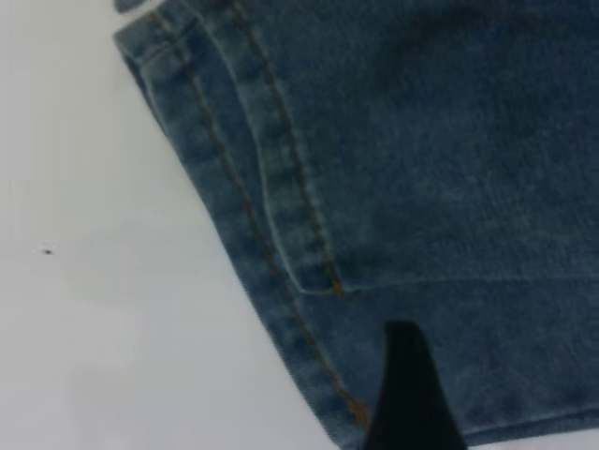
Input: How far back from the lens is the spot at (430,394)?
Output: Depth: 3.8 inches.
